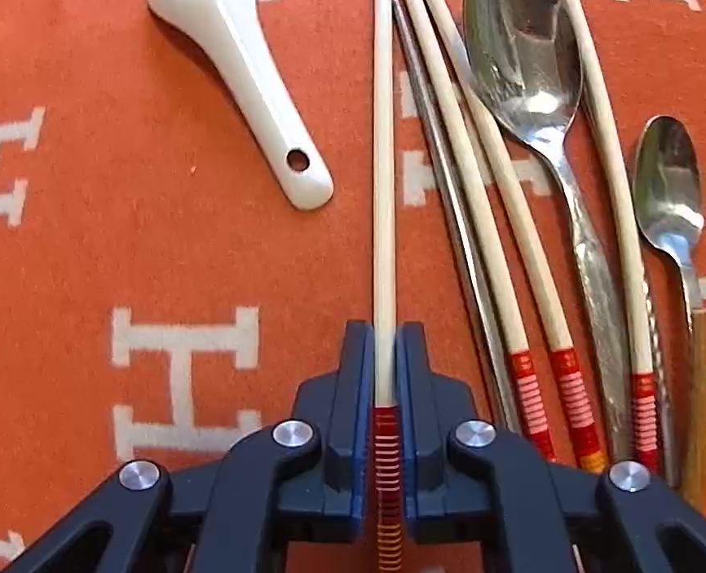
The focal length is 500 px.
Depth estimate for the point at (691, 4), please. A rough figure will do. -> 15 centimetres
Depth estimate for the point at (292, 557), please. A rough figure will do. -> 13 centimetres
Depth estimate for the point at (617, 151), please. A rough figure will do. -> 13 centimetres
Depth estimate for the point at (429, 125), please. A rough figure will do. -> 14 centimetres
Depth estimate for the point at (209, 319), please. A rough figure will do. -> 14 centimetres
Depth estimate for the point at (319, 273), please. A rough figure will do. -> 14 centimetres
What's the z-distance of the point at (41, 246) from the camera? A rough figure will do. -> 14 centimetres
